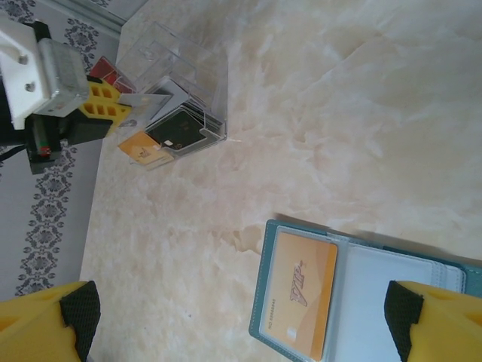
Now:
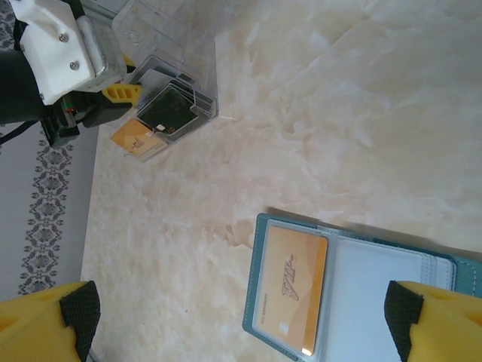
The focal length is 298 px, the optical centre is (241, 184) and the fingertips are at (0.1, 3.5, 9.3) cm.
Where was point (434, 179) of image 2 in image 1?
[444, 190]
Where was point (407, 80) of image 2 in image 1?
[418, 95]
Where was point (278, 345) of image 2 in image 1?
[285, 350]
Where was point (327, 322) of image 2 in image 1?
[335, 328]
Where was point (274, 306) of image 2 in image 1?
[282, 311]
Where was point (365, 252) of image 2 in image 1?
[375, 259]
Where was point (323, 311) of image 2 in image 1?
[332, 317]
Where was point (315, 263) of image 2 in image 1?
[324, 269]
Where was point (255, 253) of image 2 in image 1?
[263, 259]
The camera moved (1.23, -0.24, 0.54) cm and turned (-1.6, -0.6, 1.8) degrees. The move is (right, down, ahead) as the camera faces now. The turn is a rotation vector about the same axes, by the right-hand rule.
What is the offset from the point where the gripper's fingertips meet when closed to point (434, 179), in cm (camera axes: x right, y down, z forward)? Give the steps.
Same point in image 1: (444, 190)
Lens distortion: small
Corrected for the turn = (444, 190) rotated by (1.6, 0.6, -1.8) degrees = (449, 175)
Disparity in x = 449 - 434 = 15 px
Pixels from centre = 449 - 241 = 208 px
Depth = (focal length * move right - pixels from centre * move ahead) / disparity = (298 * 1.23 - 208 * 0.54) / 15 = (366.54 - 112.32) / 15 = 254.22 / 15 = 16.9 cm
Right of the camera: about 11.1 cm
Down from the camera: about -0.3 cm
Offset = (right, down, depth) - fingertips = (11.1, -0.3, 16.9) - (0.1, 3.5, 9.3) = (11.0, -3.8, 7.6) cm
Would the fingertips close on that exact spot? no
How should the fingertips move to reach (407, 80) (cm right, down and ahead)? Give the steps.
Same point in image 1: (418, 95)
Lens distortion: small
Corrected for the turn = (418, 95) rotated by (1.6, 0.6, -1.8) degrees = (421, 80)
Disparity in x = 421 - 407 = 14 px
Pixels from centre = 421 - 241 = 180 px
Depth = (focal length * move right - pixels from centre * move ahead) / disparity = (298 * 1.23 - 180 * 0.54) / 14 = (366.54 - 97.2) / 14 = 269.34 / 14 = 19.2 cm
Right of the camera: about 10.9 cm
Down from the camera: about -6.8 cm
Offset = (right, down, depth) - fingertips = (10.9, -6.8, 19.2) - (0.1, 3.5, 9.3) = (10.8, -10.3, 9.9) cm
Would the fingertips close on that exact spot? no
